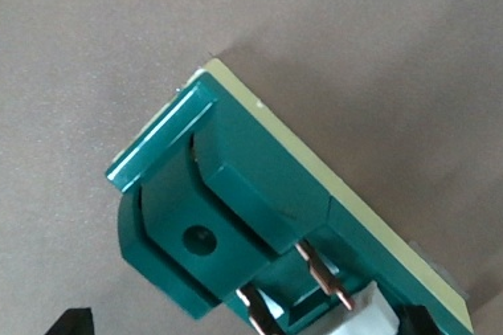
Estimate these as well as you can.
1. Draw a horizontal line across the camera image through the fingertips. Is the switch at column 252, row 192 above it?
Yes
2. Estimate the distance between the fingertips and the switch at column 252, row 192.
Approx. 6.3 centimeters
